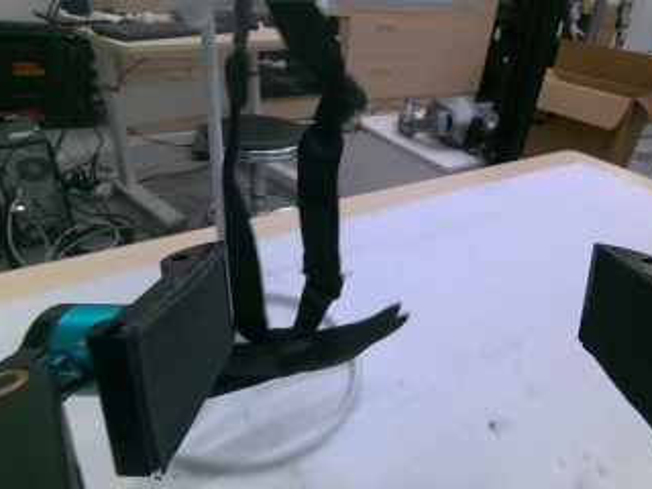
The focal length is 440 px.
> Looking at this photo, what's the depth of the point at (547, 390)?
About 27.1 centimetres.
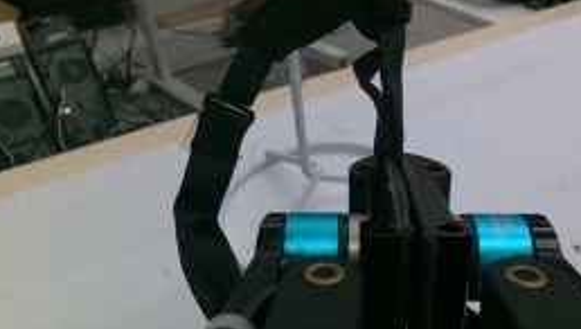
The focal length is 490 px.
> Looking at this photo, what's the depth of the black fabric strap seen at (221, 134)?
About 13.7 centimetres.
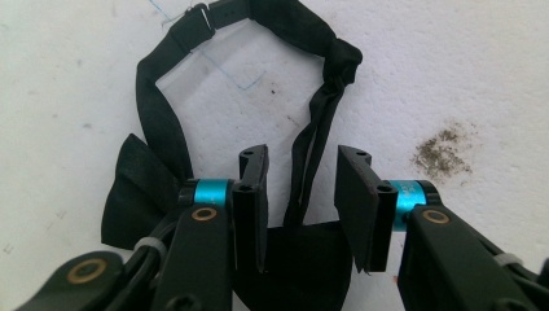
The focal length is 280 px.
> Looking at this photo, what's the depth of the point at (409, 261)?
About 6.8 centimetres.
